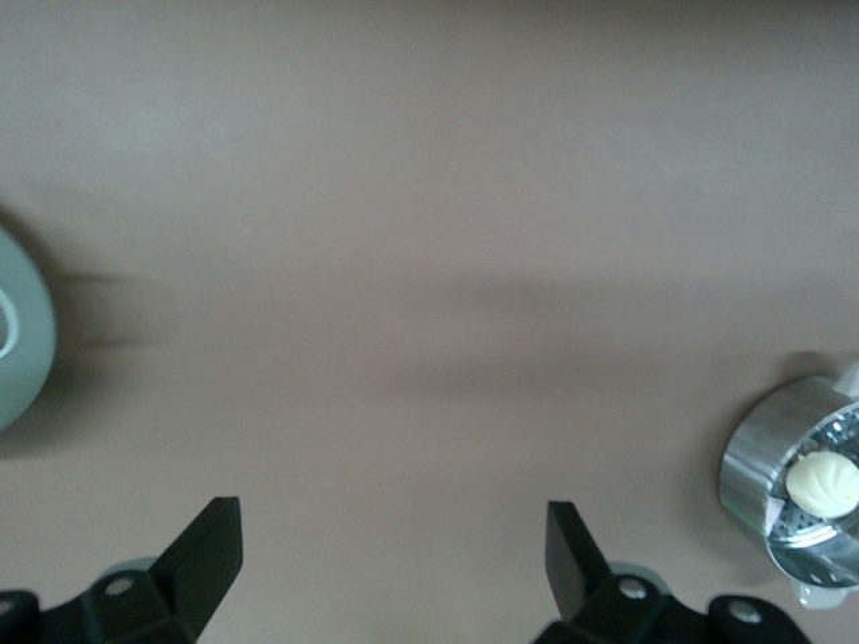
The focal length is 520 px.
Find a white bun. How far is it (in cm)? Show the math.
Location: (822, 486)
Edges: (822, 451), (822, 518)
Apparent size = 518 - 451 = 67 px
Physical size ~ 7.9 cm
Depth = focal length * physical size / apparent size = 520 * 7.9 / 67 = 61.3 cm
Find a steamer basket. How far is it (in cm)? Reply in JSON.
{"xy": [771, 483], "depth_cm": 54.4}
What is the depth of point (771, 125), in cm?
53.4
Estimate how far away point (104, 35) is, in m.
0.449
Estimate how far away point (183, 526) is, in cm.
57.1
